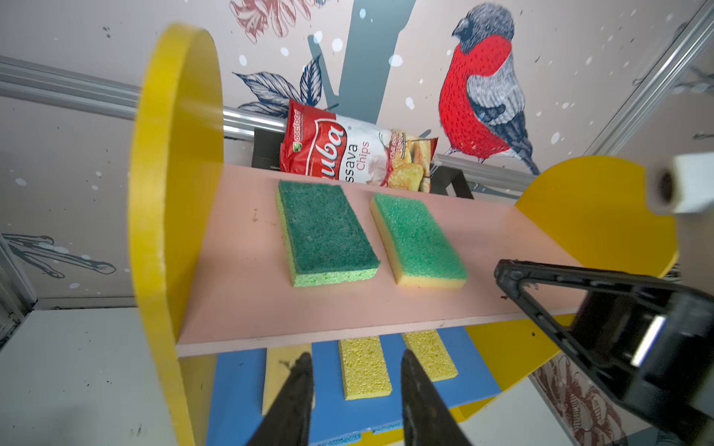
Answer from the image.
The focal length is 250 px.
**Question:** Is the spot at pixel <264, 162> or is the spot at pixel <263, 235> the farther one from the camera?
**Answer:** spot at pixel <264, 162>

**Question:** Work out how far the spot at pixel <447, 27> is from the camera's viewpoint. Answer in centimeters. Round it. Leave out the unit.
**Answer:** 42

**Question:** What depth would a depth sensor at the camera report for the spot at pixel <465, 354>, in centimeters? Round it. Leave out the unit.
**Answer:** 51

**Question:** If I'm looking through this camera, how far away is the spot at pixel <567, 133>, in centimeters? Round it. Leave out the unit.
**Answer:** 60

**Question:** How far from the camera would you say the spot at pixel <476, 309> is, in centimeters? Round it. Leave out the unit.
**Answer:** 23

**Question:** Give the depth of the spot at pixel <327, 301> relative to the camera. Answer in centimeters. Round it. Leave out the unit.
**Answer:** 19

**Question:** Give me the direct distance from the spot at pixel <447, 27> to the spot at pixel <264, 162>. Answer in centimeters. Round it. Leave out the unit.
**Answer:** 37

